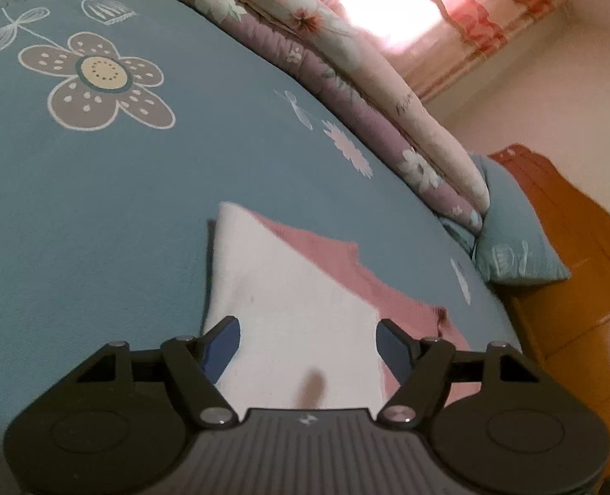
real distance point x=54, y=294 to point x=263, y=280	12.0 centimetres
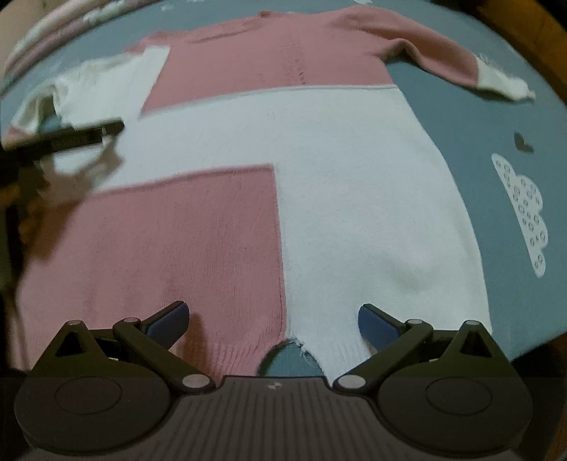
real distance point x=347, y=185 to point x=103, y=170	21.8 centimetres
